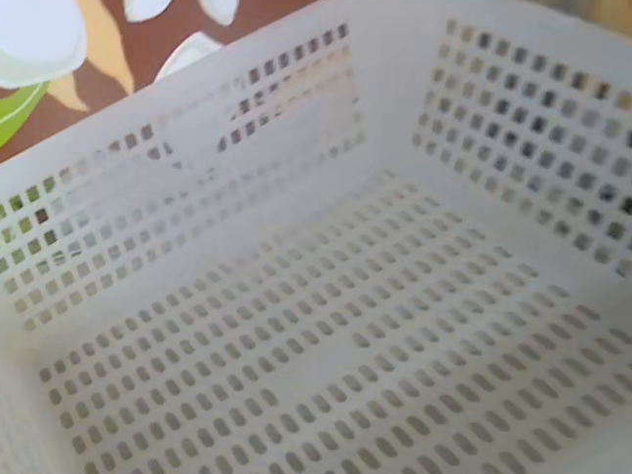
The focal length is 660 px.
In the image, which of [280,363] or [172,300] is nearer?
[280,363]

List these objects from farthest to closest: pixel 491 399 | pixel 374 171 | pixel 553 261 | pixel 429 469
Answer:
pixel 374 171, pixel 553 261, pixel 491 399, pixel 429 469

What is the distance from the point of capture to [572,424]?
37.0 centimetres

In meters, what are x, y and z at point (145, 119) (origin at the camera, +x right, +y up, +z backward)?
(-0.094, 0.062, -0.366)

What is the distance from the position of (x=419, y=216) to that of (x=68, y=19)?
0.801 feet

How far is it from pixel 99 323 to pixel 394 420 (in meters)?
0.164

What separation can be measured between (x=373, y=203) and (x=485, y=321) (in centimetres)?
9.7

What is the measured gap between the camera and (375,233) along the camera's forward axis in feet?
1.465

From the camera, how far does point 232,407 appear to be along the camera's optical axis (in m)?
0.358

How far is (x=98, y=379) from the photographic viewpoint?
0.362 meters

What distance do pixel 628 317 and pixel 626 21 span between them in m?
0.169

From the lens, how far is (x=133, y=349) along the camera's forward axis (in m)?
0.377

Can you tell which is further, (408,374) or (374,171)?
(374,171)

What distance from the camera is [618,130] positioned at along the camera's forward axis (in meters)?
0.386

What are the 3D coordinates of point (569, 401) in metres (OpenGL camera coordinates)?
(0.107, -0.069, -0.377)

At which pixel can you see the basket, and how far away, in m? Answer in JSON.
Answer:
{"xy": [454, 4], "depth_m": 0.425}

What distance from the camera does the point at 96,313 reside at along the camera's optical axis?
1.282ft

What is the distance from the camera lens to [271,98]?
1.378 ft
